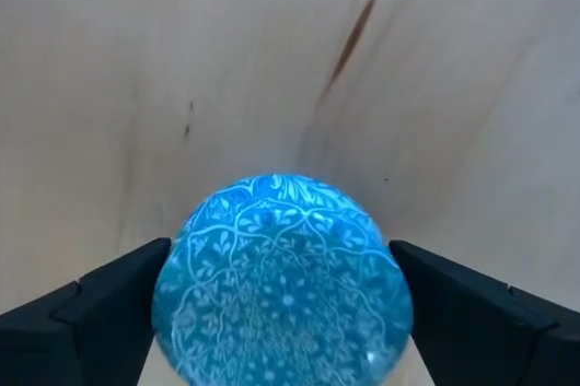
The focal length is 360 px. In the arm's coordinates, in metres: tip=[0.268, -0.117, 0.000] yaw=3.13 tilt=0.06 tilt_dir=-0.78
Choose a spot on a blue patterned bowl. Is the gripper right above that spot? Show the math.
Blue patterned bowl: pixel (281, 279)
Going straight down, the gripper lands at: (277, 254)
Error right in the picture ≈ 0.000 m
Error up in the picture ≈ 0.010 m, ignoring height (the point only appears below the landing spot because of the viewpoint)
Picture right, in the arm's axes = (cos(yaw), sin(yaw)) = (cos(3.13), sin(3.13)) = (-1.000, 0.012)
Picture up, in the arm's axes = (-sin(yaw), cos(yaw)) = (-0.012, -1.000)
Move = error right × picture right + error up × picture up = 0.000 × (-1.000, 0.012) + 0.010 × (-0.012, -1.000) = (0.000, -0.010) m
Target = tip + move = (0.268, -0.117) + (0.000, -0.010) = (0.268, -0.127) m
Length of the move = √(0.000² + (-0.010)²) = 0.010 m
Lined up (within 0.02 m)? 0.010 < 0.02, so yes
